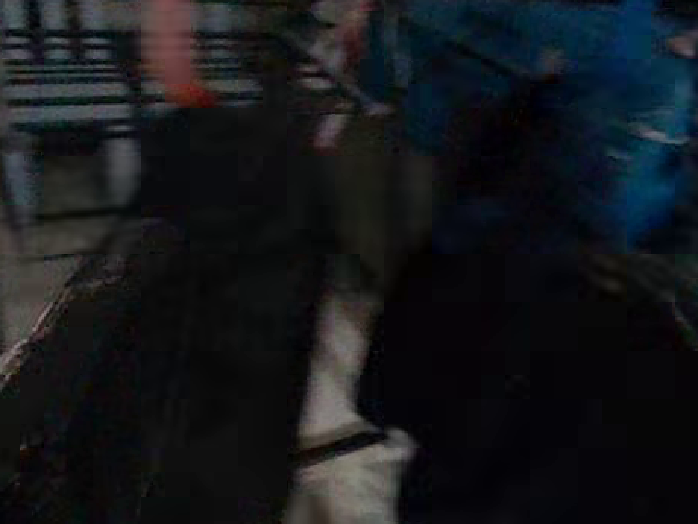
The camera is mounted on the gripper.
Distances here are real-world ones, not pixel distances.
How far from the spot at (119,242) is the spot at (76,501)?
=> Just about 3.4 cm.
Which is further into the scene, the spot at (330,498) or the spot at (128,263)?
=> The spot at (330,498) is further.
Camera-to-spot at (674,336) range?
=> The depth is 7.4 cm.
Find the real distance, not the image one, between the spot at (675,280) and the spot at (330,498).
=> Around 86.9 cm, point to point.
